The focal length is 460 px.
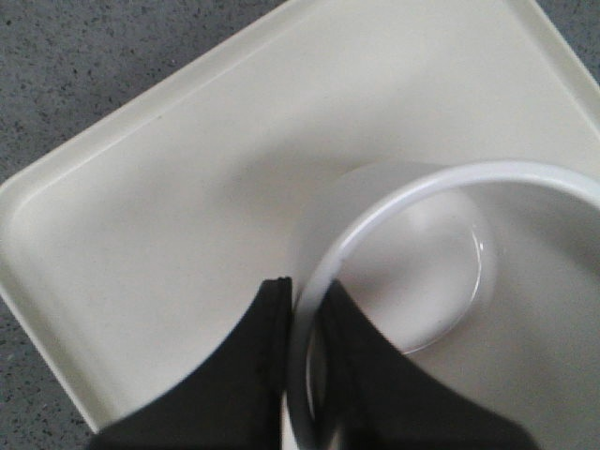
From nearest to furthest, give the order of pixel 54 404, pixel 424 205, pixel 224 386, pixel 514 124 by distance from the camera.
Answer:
pixel 224 386 < pixel 424 205 < pixel 54 404 < pixel 514 124

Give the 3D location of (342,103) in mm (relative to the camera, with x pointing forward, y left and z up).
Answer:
(248, -23, 54)

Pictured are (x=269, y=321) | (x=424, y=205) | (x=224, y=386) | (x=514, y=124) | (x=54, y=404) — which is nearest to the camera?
(x=224, y=386)

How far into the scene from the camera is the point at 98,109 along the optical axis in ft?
0.785

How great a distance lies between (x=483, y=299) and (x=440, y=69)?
0.131 m

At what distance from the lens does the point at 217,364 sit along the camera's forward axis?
0.079 meters

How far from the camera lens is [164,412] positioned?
63 mm

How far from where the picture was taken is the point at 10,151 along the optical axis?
23.3 centimetres

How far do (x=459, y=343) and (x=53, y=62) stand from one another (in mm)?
237

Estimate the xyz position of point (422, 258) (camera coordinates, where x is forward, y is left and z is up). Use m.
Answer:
(0.188, -0.050, -0.022)

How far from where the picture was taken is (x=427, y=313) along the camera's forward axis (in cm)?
19.2

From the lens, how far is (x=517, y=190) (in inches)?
5.45

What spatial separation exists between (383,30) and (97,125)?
0.518 feet

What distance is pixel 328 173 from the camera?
24.4 cm

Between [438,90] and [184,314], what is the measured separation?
179 millimetres

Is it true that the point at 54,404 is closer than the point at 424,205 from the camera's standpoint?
No

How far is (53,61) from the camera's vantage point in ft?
0.787

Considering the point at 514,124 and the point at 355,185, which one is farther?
the point at 514,124

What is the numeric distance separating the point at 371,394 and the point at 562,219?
0.098 meters

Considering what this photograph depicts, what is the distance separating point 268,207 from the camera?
240mm

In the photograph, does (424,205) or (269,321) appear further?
(424,205)

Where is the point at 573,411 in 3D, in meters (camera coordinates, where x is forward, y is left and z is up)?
(0.143, -0.084, -0.064)

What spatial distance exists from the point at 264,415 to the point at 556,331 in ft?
0.433
